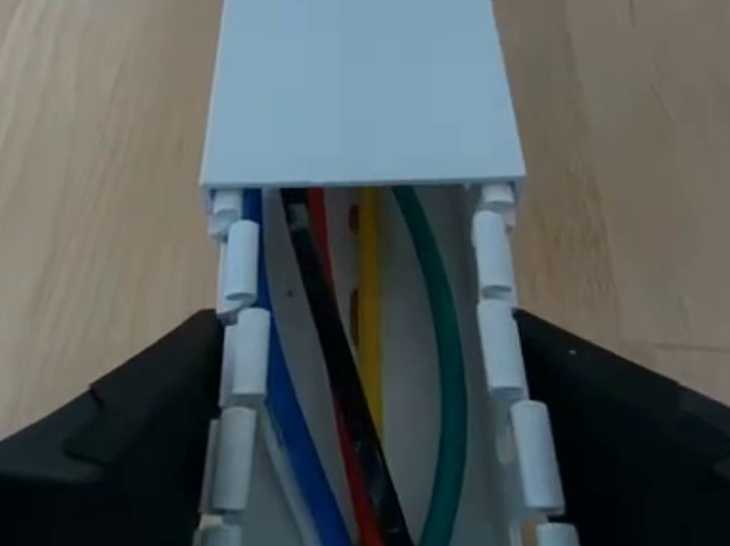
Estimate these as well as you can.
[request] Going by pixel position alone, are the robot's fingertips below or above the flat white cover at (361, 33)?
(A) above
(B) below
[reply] (B)
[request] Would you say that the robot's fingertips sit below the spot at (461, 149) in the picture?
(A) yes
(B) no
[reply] (A)
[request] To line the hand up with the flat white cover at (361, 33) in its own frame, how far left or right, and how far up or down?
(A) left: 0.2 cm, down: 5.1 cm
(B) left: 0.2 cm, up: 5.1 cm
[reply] (B)
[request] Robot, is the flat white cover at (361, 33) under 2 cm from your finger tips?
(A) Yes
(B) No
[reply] (B)
